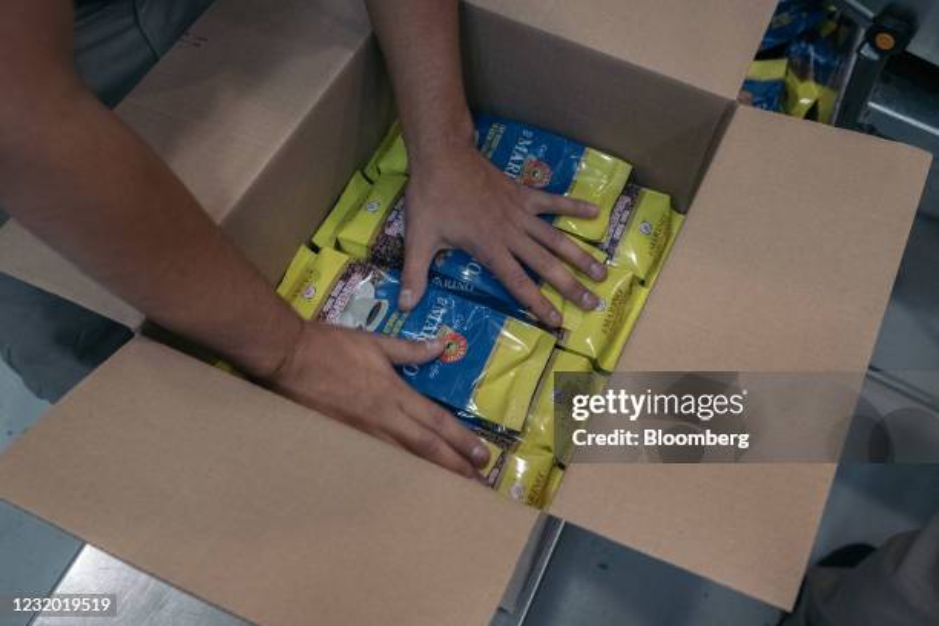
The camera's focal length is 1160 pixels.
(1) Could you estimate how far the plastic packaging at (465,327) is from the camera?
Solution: 1.027m
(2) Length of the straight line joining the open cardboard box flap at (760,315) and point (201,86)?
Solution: 0.488m
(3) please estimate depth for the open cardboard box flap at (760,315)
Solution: 0.851m
